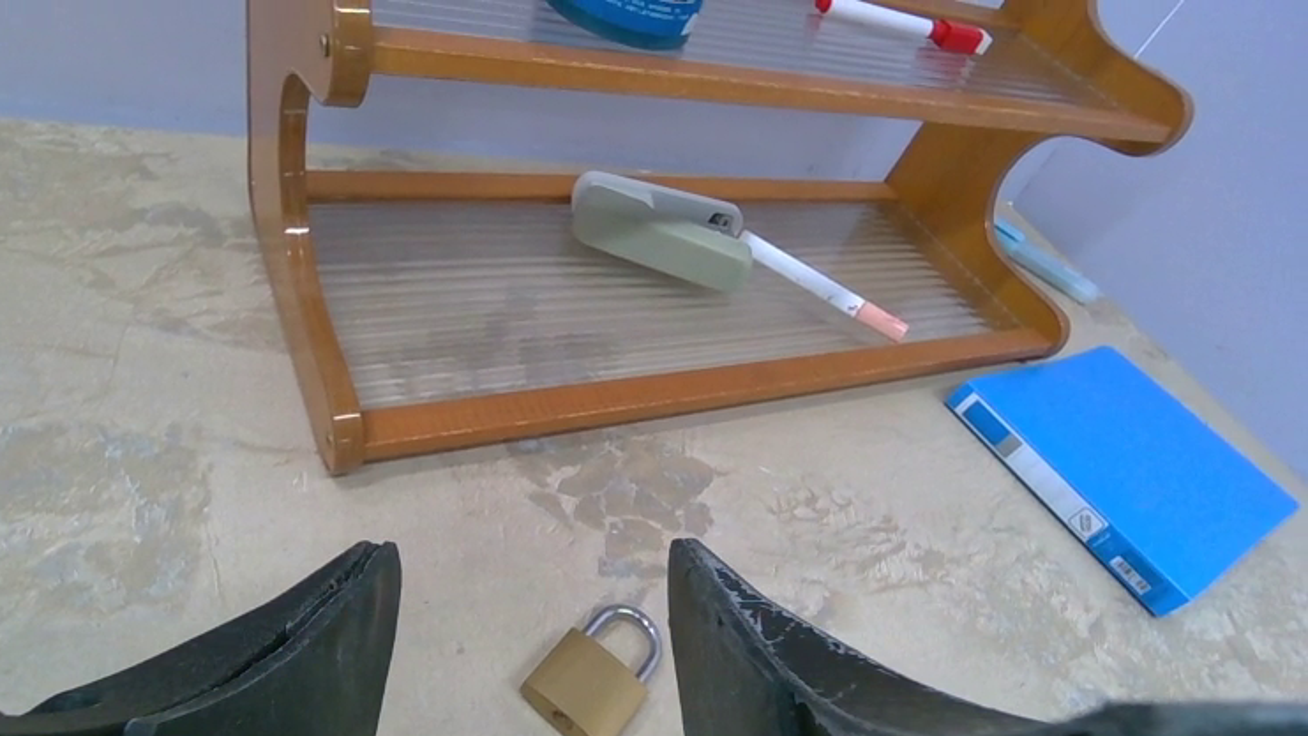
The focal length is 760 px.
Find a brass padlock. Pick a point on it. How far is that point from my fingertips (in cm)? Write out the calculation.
Where the fingertips would meet: at (530, 559), depth ≈ 14.8 cm
Brass padlock: at (583, 689), depth ≈ 26.8 cm
Forward = object depth − fingertip depth = 26.8 − 14.8 = 12.0 cm
Right of the fingertips ≈ 1.2 cm
Down from the fingertips ≈ 6.6 cm
Distance = √(forward² + right² + down²) = √(12.0² + 1.2² + 6.6²) = 13.7 cm
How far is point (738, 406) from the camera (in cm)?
41.2
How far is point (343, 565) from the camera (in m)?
0.123
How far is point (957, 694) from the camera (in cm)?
33.1
